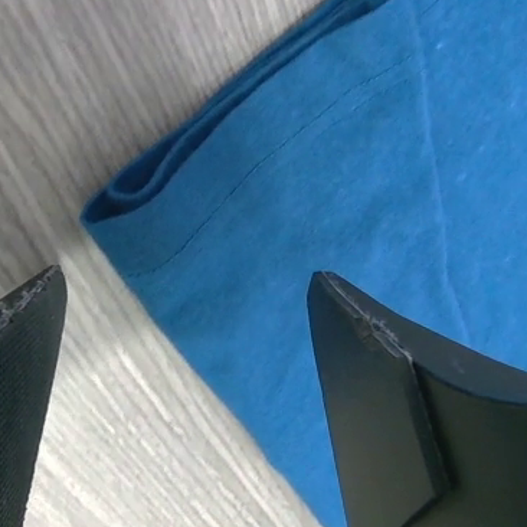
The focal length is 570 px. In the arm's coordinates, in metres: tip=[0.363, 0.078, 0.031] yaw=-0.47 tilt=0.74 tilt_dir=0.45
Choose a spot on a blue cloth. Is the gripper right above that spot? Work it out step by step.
Blue cloth: at (442, 143)
Spot straight below the gripper: (158, 259)
Gap right in the image ≈ 0.114 m
Gap up in the image ≈ 0.024 m
Image right, in the arm's axes = (cos(yaw), sin(yaw)) = (cos(-0.47), sin(-0.47)) = (0.892, -0.453)
Image up, in the arm's axes = (-sin(yaw), cos(yaw)) = (0.453, 0.892)
Move = gap right · image right + gap up · image up = 0.114 · (0.892, -0.453) + 0.024 · (0.453, 0.892) = (0.113, -0.030) m
Goal = tip + move = (0.363, 0.078) + (0.113, -0.030) = (0.476, 0.048) m
Distance to move = √(0.113² + (-0.030)²) = 0.117 m
Lined up (within 0.02 m)? 0.117 ≥ 0.02, so no
